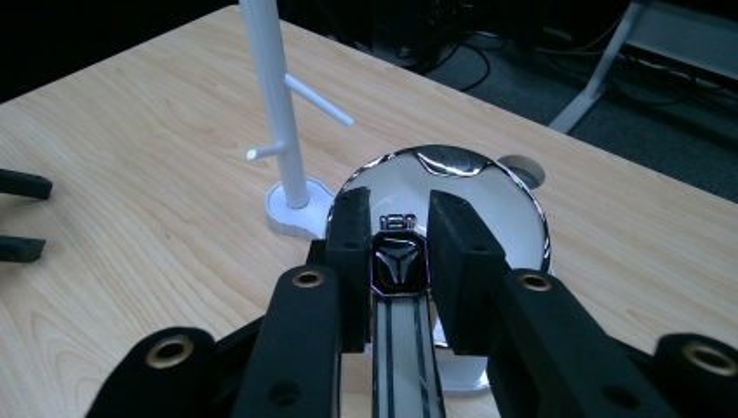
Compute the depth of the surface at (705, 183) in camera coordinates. Roughly 126.7 centimetres.
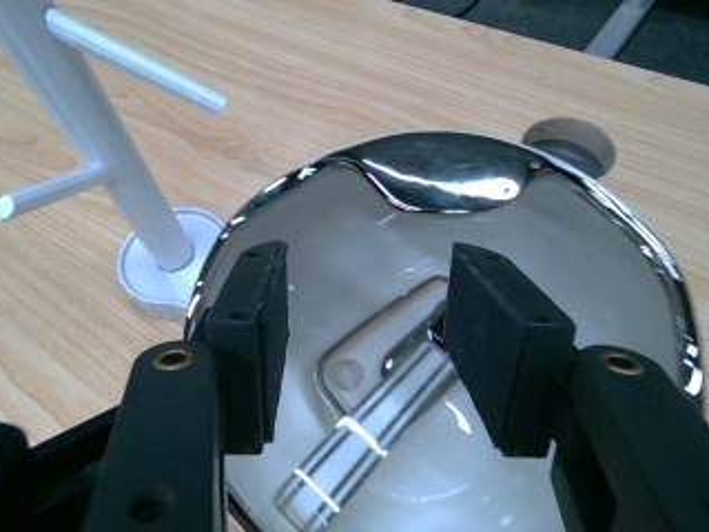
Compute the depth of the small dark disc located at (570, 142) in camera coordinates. Roughly 27.9 centimetres.
